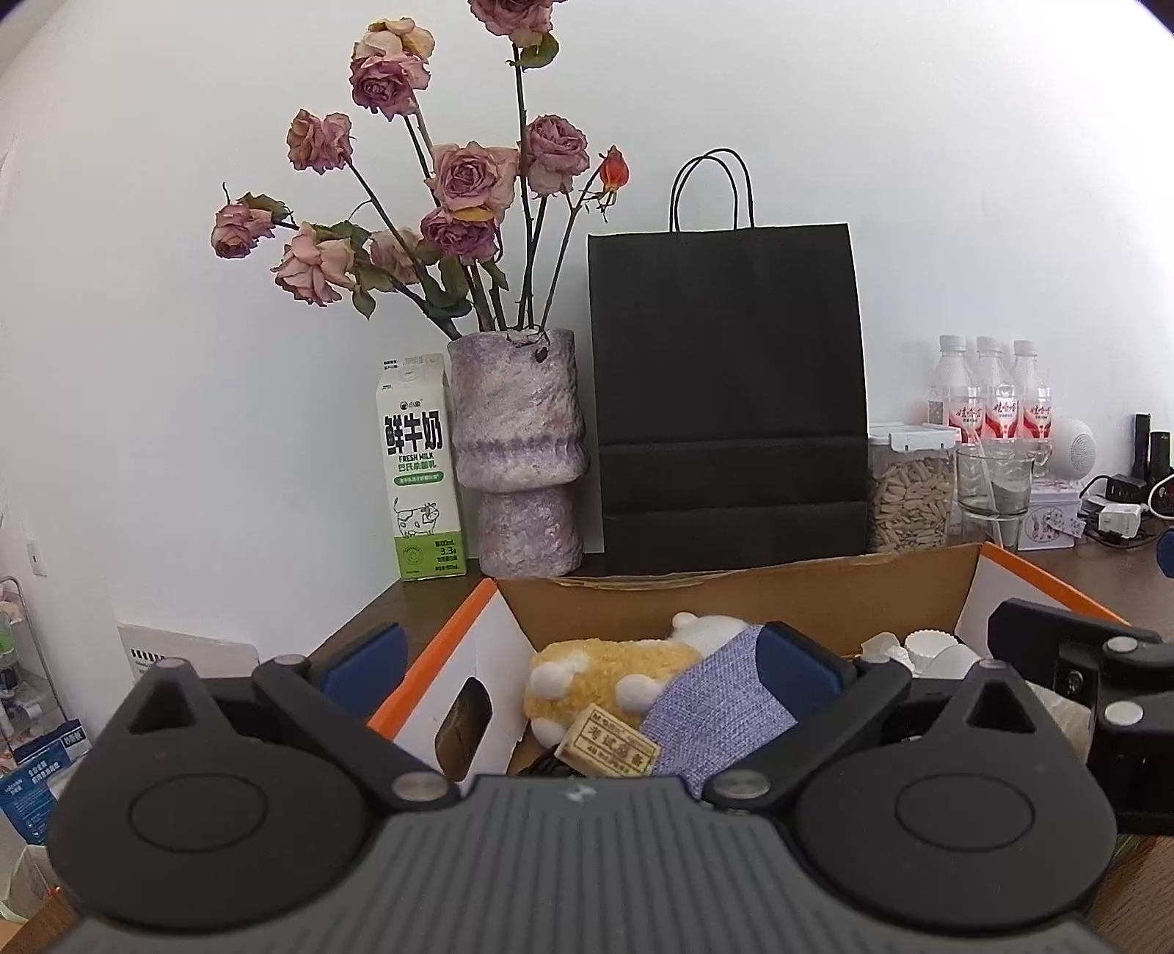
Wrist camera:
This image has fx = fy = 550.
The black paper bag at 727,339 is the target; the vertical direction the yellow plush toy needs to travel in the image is up.
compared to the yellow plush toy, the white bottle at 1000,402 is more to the right in this shot.
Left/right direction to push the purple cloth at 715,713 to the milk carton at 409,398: left.
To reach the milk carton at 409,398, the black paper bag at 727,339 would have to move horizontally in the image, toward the left.
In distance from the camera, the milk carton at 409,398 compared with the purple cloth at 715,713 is farther.
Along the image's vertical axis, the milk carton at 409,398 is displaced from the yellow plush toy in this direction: up.
